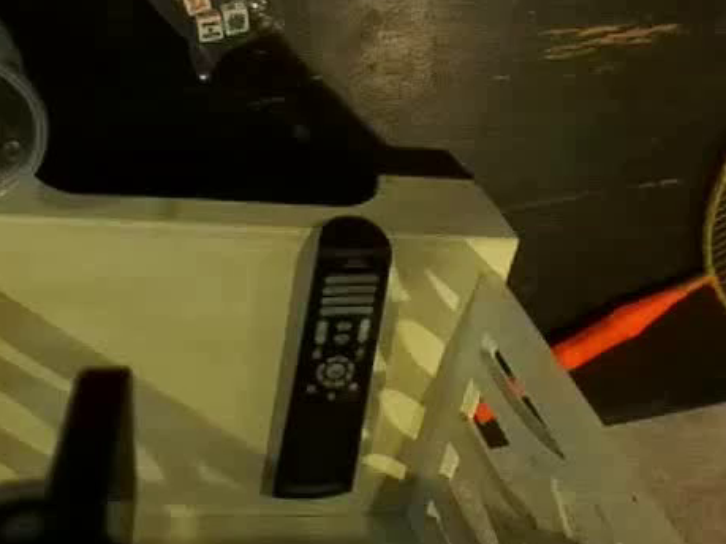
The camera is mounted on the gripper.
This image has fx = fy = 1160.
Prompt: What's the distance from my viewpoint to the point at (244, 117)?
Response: 31.9 in

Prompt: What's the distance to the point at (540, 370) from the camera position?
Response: 29.7 in

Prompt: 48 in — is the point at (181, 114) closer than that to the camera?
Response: yes

